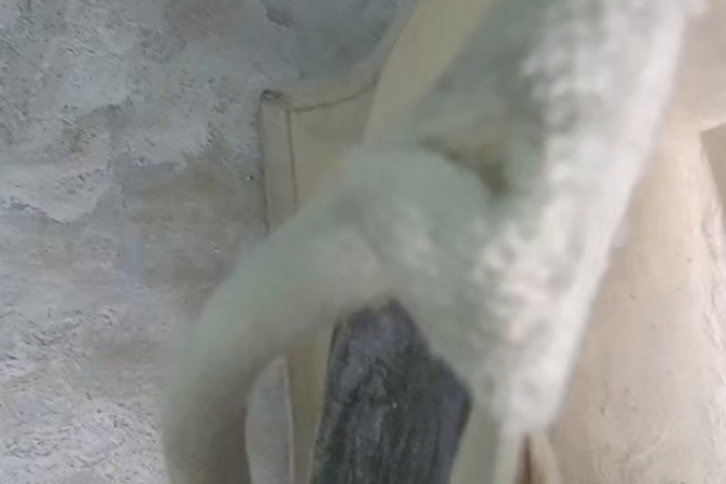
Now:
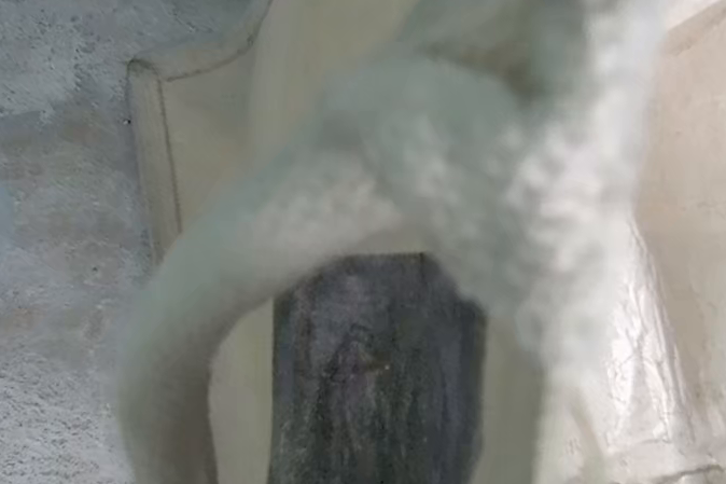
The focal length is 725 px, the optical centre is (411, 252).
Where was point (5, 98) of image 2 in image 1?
[146, 149]
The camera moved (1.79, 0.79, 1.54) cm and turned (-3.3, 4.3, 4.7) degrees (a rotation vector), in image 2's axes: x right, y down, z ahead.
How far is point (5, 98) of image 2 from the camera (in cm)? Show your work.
Match in image 1: (146, 149)
Lens distortion: small, but non-square pixels can throw off triangulation
Depth by eye ≈ 27.6 cm
